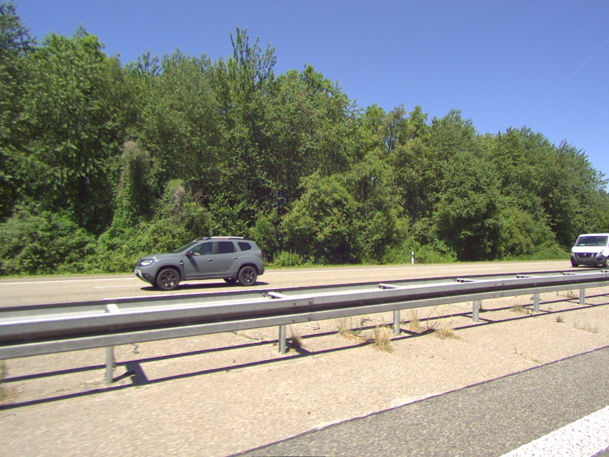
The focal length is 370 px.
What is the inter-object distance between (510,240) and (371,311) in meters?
44.9

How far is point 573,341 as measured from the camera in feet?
18.3

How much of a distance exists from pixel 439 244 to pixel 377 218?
11.0m

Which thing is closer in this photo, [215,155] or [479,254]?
[215,155]

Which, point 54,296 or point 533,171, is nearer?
point 54,296

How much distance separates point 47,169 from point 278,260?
17.6 metres

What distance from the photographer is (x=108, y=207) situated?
2531 centimetres

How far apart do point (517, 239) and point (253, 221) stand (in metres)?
31.4

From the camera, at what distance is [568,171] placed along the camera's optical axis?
53128mm

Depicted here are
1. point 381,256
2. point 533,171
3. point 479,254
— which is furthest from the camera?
point 533,171

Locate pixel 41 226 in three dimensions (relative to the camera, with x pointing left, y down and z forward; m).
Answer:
(15.52, -0.10, 21.74)

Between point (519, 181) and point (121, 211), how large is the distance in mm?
46483

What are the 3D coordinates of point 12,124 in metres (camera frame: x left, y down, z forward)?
(18.26, -6.25, 23.09)

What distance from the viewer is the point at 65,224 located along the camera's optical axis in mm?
22758

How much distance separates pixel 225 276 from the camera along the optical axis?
41.1ft

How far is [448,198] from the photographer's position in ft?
137

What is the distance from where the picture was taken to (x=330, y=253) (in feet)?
105

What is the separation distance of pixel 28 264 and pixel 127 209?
631 centimetres

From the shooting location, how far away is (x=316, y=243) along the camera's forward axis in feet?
104

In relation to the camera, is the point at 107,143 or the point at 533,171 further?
the point at 533,171

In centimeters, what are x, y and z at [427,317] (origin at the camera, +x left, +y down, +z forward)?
(-229, 160, 705)

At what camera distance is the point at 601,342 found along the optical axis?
569 cm

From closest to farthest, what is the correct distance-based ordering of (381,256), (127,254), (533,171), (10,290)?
1. (10,290)
2. (127,254)
3. (381,256)
4. (533,171)
